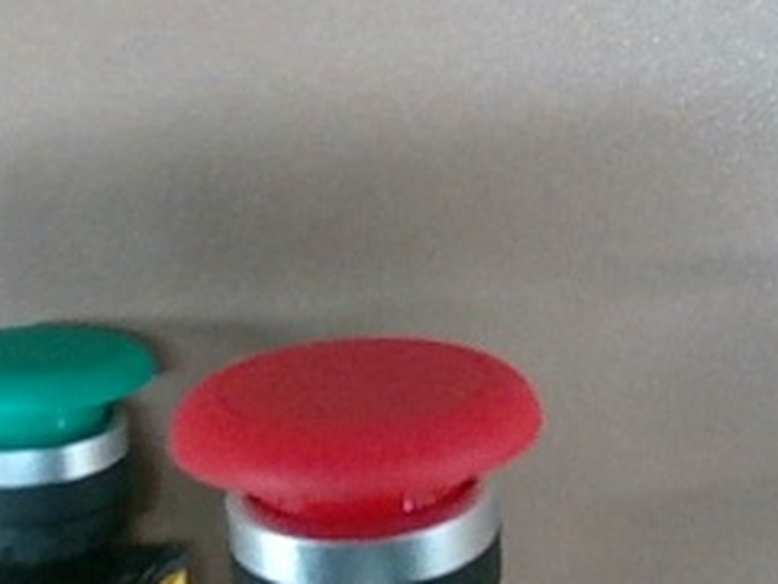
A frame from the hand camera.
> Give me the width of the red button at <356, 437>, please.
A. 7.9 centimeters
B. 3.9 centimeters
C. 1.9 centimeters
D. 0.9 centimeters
B
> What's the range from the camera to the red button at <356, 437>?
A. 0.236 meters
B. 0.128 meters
B
